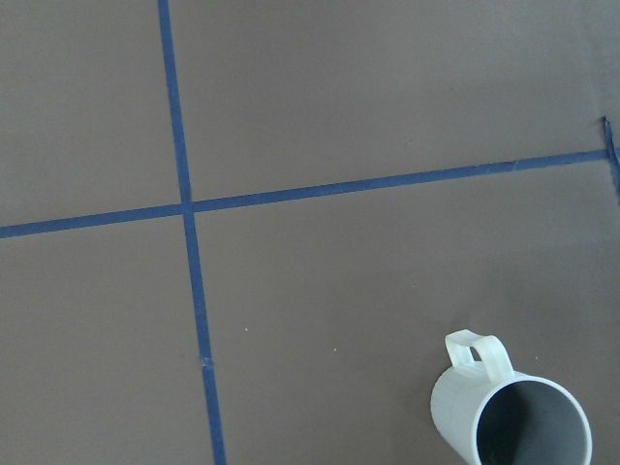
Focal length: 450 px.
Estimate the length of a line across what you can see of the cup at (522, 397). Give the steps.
True size ≈ 10.7 cm
Edge pixels: (431, 397), (573, 397)
Size in pixels = 573 - 431 = 142 px
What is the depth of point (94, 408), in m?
0.37
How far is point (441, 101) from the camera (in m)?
0.42
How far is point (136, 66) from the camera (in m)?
0.41
